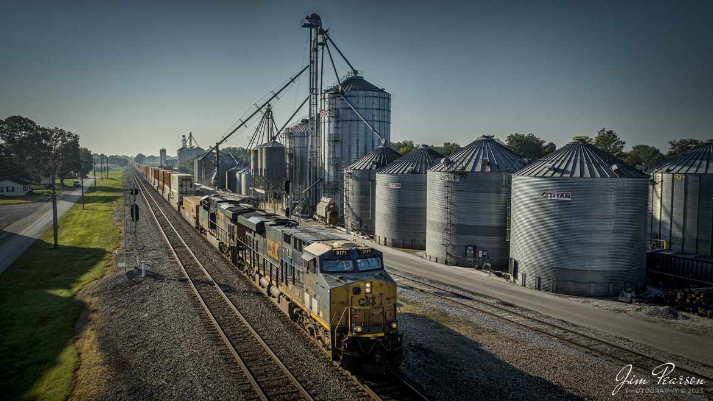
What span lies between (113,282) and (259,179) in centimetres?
5147

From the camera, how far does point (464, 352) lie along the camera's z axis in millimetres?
18766

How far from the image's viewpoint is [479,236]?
121 feet

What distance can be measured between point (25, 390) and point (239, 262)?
16012 mm

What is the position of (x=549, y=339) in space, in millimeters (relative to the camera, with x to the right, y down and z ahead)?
(9011, 6505, 20609)

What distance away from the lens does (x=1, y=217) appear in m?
59.5

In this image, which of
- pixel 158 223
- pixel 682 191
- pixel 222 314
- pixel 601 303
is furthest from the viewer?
pixel 158 223

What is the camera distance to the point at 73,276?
1261 inches

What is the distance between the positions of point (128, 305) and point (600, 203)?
96.2 feet

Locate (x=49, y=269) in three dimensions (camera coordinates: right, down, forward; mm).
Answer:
(-23713, 5345, 34094)

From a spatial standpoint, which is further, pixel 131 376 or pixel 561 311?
pixel 561 311

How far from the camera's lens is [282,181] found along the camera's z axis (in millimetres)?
75750

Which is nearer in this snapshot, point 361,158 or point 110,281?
point 110,281

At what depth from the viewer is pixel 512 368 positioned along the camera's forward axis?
17.3 metres

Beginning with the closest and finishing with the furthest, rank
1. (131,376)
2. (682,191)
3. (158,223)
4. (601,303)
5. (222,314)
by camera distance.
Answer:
(131,376) → (222,314) → (601,303) → (682,191) → (158,223)

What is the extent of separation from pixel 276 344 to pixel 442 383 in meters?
7.27

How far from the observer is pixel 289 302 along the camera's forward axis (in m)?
21.2

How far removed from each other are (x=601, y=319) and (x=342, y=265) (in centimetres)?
1611

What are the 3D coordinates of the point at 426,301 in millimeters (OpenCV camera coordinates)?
(4216, 6041, 26422)

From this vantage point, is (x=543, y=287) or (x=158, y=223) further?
(x=158, y=223)

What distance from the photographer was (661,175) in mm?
37406

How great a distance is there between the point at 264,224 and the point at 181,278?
894 centimetres

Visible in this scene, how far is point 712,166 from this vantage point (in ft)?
113
